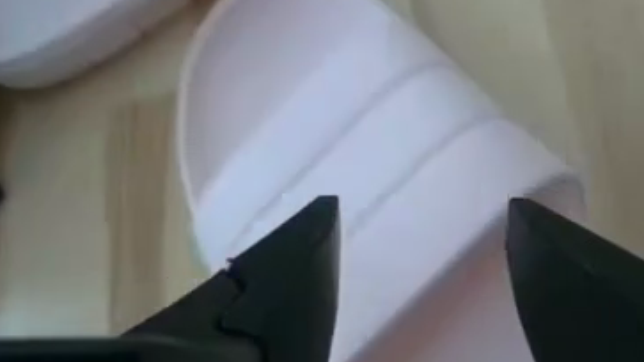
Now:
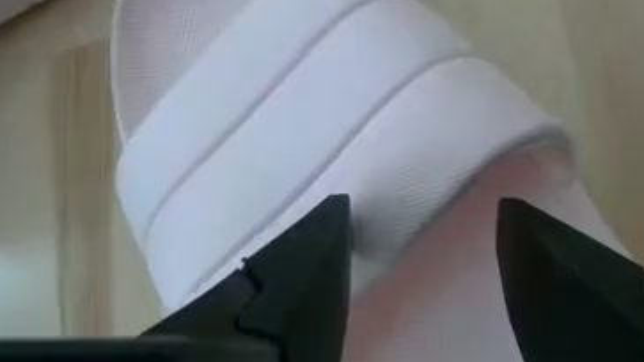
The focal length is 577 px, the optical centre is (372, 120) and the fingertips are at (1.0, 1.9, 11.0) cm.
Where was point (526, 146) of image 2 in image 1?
[545, 190]
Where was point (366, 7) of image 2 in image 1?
[417, 77]
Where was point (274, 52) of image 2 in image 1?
[337, 113]
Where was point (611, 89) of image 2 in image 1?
[610, 149]
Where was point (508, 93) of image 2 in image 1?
[533, 148]
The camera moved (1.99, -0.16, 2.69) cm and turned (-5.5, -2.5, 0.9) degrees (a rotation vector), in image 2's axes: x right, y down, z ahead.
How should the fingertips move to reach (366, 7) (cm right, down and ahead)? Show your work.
In image 1: (417, 77)
Lens distortion: small
With the camera's turn undone = (417, 77) rotated by (5.5, 2.5, -0.9) degrees = (442, 19)
Disparity in x = 442 − 366 = 76 px
Pixels from centre = 442 − 372 = 70 px
Depth = (focal length × move right − pixels from centre × move ahead) / disparity = (577 × 1.99 − 70 × 2.69) / 76 = (1148.23 − 188.3) / 76 = 959.93 / 76 = 12.6 cm
Right of the camera = (x − centre x) × depth / focal length = (366 − 372) × 12.6 / 577 = -0.1 cm
Down from the camera = (y − centre y) × depth / focal length = (7 − 120) × 12.6 / 577 = -2.5 cm
From the fingertips = (right, down, depth) − fingertips = (-0.1, -2.5, 12.6) − (1.0, 1.9, 11.0) = (-1.1, -4.4, 1.6) cm
Between the fingers? no
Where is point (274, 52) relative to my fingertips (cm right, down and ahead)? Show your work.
In image 1: (337, 113)
Lens distortion: small
With the camera's turn undone = (337, 113) rotated by (5.5, 2.5, -0.9) degrees = (362, 58)
Disparity in x = 362 − 274 = 88 px
Pixels from centre = 362 − 372 = -10 px
Depth = (focal length × move right − pixels from centre × move ahead) / disparity = (577 × 1.99 − (-10) × 2.69) / 88 = (1148.23 − (-26.9)) / 88 = 1175.13 / 88 = 13.4 cm
Right of the camera = (x − centre x) × depth / focal length = (274 − 372) × 13.4 / 577 = -2.3 cm
Down from the camera = (y − centre y) × depth / focal length = (52 − 120) × 13.4 / 577 = -1.6 cm
From the fingertips = (right, down, depth) − fingertips = (-2.3, -1.6, 13.4) − (1.0, 1.9, 11.0) = (-3.3, -3.5, 2.4) cm
Between the fingers? no
